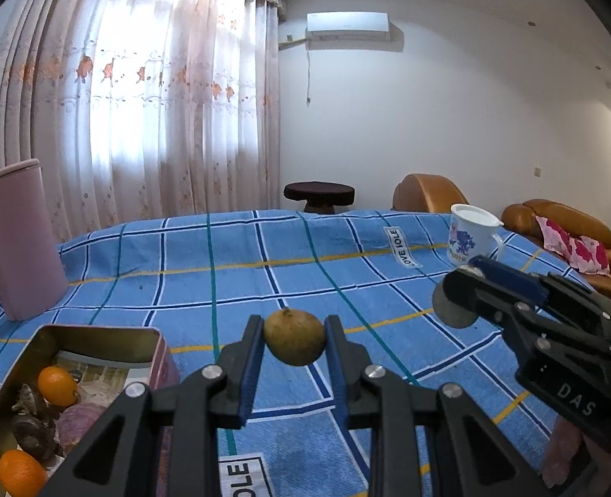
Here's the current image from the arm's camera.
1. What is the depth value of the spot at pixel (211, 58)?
Approx. 1.22 meters
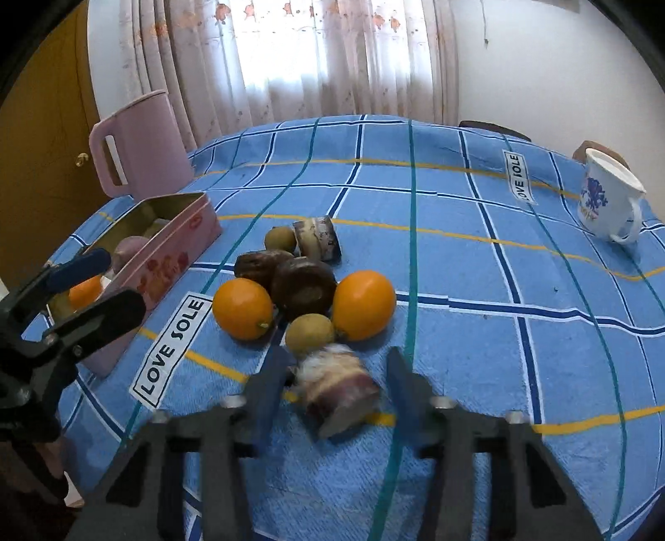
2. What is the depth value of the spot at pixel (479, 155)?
Approx. 0.28 meters
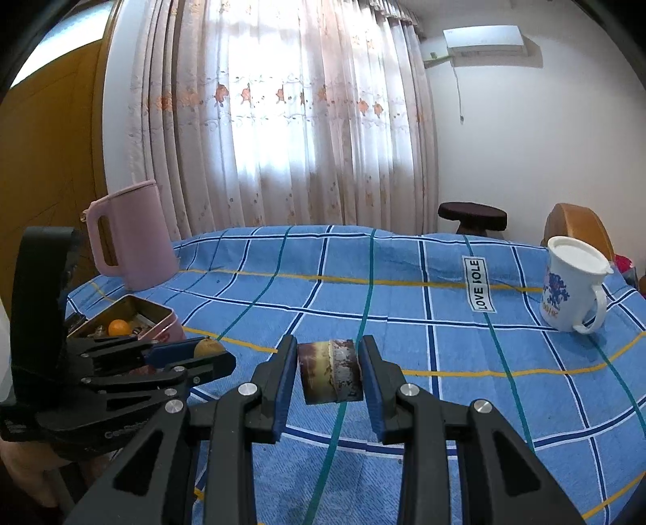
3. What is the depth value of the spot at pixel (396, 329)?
Approx. 0.26 meters
